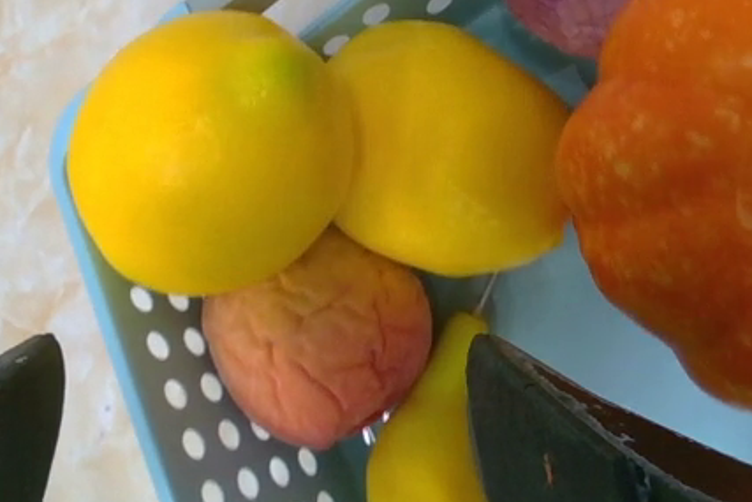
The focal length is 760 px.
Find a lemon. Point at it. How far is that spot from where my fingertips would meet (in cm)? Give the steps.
Where the fingertips would meet: at (265, 357), depth ≈ 14.9 cm
Lemon: at (210, 148), depth ≈ 16.3 cm
Ahead = object depth - fingertip depth = 16.3 - 14.9 = 1.4 cm
Right of the fingertips ≈ -1.2 cm
Down from the fingertips ≈ -4.2 cm
Total distance = √(ahead² + right² + down²) = √(1.4² + (-1.2)² + (-4.2)²) = 4.6 cm
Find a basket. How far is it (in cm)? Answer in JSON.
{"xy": [261, 501], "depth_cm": 21.6}
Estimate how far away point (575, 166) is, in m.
0.126
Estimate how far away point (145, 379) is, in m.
0.207
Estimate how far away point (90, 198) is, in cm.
18.8
